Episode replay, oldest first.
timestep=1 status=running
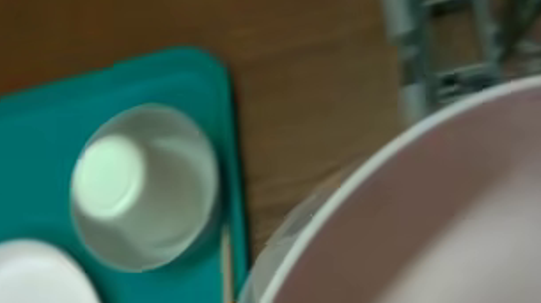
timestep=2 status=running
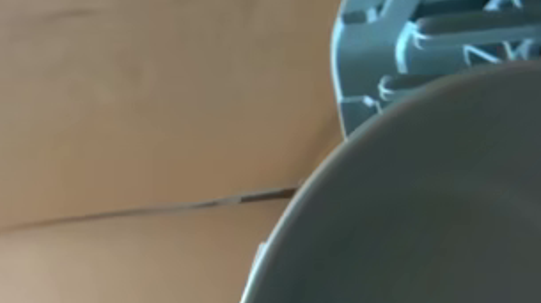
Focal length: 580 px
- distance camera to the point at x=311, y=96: 68 cm
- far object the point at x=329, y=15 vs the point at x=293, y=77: the point at x=293, y=77
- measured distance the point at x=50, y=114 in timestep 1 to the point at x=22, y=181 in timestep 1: 7 cm
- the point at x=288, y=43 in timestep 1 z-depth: 45 cm
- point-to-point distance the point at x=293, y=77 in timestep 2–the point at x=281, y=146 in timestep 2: 24 cm
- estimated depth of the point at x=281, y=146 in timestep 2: 84 cm
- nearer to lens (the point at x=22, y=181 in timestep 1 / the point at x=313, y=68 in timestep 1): the point at x=313, y=68 in timestep 1
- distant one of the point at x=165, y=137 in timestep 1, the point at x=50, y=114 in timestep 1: the point at x=50, y=114 in timestep 1
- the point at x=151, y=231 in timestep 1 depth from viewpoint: 38 cm
